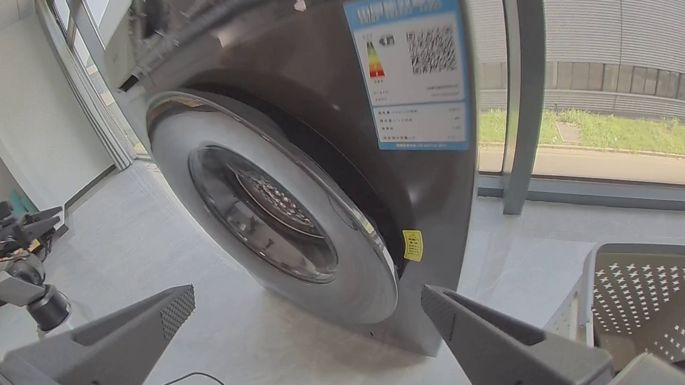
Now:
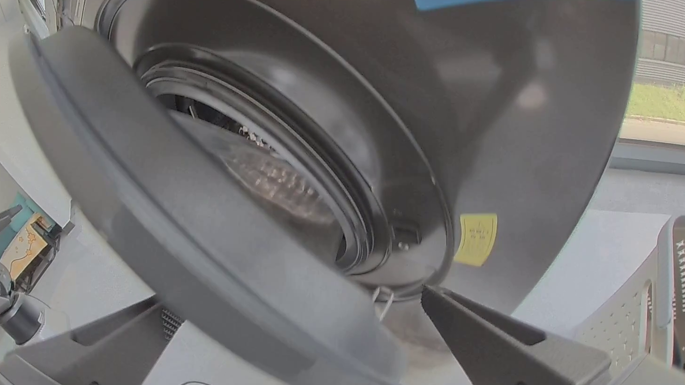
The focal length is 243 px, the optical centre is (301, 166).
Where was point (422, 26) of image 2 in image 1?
[380, 154]
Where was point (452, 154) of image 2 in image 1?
[394, 200]
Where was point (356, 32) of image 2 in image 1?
[355, 150]
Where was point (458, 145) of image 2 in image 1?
[396, 197]
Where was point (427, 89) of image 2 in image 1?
[382, 174]
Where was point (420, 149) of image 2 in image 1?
[380, 197]
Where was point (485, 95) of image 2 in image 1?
[405, 179]
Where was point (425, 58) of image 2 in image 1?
[381, 164]
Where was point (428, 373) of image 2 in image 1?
[403, 370]
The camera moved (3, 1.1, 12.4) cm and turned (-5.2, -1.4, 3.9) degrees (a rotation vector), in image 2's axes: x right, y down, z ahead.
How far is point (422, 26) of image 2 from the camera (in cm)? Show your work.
Same point in image 1: (380, 154)
Lens distortion: too large to triangulate
Estimated depth ≈ 6.3 cm
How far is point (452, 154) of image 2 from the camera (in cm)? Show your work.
Same point in image 1: (394, 200)
Lens distortion: too large to triangulate
Estimated depth ≈ 8.9 cm
